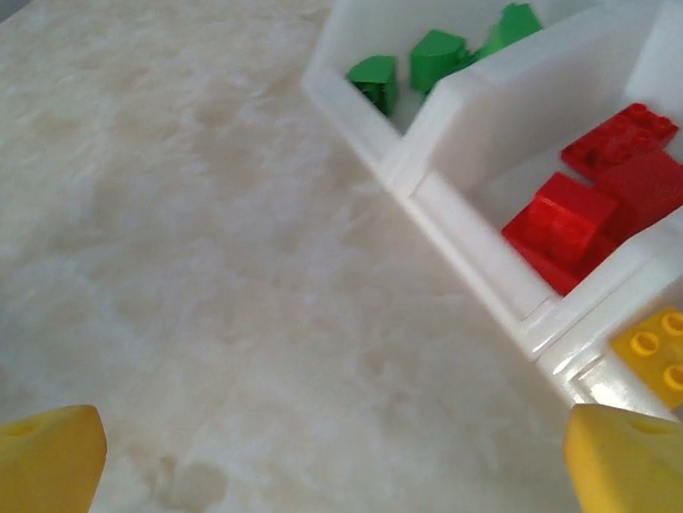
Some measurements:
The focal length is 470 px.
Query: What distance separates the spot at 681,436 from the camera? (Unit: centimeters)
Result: 7.7 centimeters
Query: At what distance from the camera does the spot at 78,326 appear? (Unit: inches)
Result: 11.3 inches
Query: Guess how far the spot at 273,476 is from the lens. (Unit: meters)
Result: 0.226 meters
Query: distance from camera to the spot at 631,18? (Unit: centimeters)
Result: 25.4 centimeters
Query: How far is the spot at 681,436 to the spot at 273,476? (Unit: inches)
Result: 7.4 inches
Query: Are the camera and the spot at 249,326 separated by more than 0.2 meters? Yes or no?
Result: Yes
